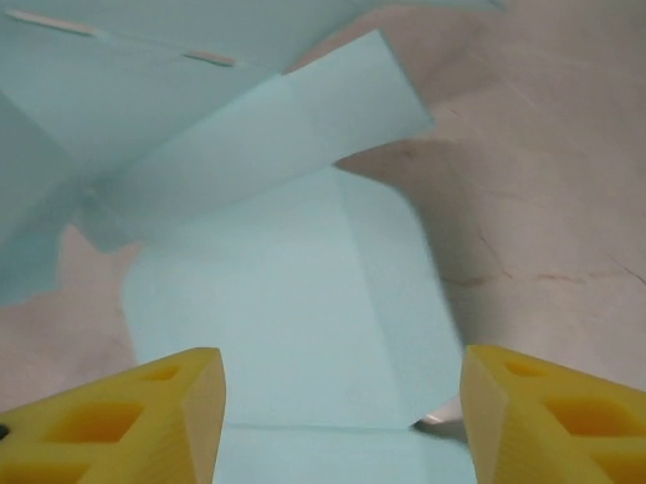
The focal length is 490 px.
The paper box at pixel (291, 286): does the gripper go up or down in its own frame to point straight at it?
down
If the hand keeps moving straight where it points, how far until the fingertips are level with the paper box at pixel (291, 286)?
around 110 mm
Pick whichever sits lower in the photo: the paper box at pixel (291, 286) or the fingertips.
the fingertips
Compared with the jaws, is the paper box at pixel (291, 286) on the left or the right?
left
